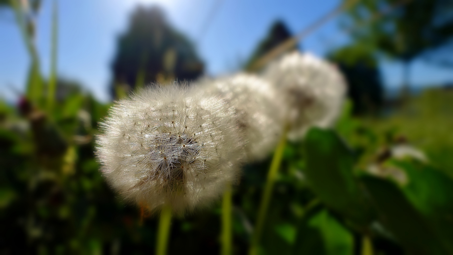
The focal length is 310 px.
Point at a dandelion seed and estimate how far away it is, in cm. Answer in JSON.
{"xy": [169, 147], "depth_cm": 8.4}
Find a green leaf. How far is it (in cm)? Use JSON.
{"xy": [334, 175], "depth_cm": 13.7}
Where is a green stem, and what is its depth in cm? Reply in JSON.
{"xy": [267, 194], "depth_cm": 14.6}
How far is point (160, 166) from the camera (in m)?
0.084
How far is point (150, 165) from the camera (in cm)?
8.4
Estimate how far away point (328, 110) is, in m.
0.218
